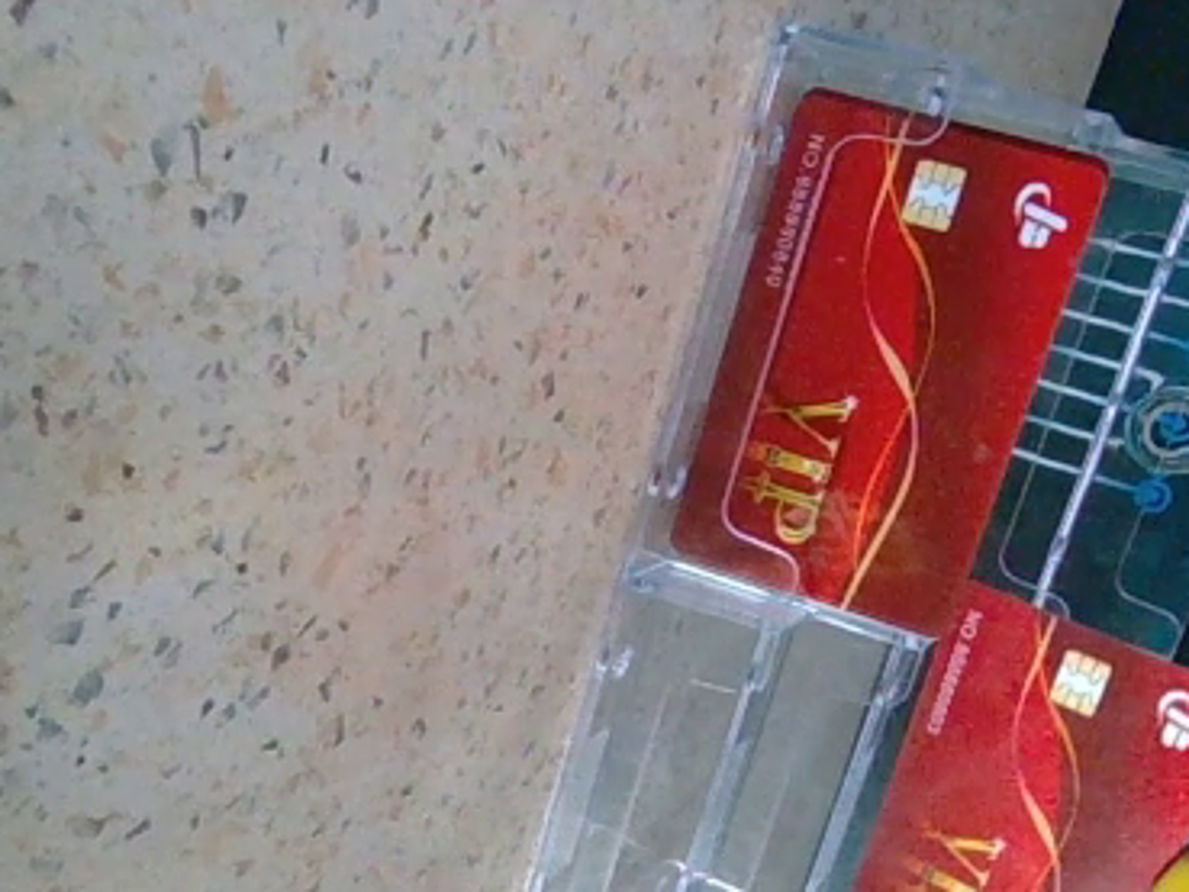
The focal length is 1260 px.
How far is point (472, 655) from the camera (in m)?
0.19
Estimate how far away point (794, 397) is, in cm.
22.8
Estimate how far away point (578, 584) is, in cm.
21.6
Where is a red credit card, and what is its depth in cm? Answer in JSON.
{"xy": [923, 243], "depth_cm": 21.6}
